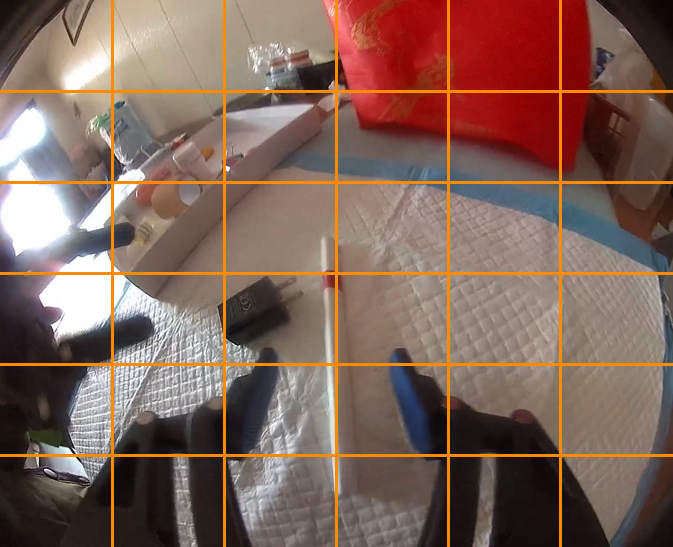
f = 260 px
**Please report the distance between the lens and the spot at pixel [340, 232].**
19.5cm

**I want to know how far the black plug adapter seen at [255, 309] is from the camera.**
15.1cm

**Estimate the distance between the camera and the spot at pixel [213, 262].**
21.4cm

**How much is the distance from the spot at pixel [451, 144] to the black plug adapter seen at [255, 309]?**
25.2cm

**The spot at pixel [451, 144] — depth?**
23.1cm

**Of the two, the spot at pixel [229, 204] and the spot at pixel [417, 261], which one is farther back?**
the spot at pixel [229, 204]

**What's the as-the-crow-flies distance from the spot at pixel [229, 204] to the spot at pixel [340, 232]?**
13.2cm

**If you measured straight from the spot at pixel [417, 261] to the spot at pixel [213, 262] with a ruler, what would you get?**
17.0cm

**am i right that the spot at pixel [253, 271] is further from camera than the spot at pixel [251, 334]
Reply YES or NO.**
YES

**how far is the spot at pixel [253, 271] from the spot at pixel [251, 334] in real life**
5.7cm

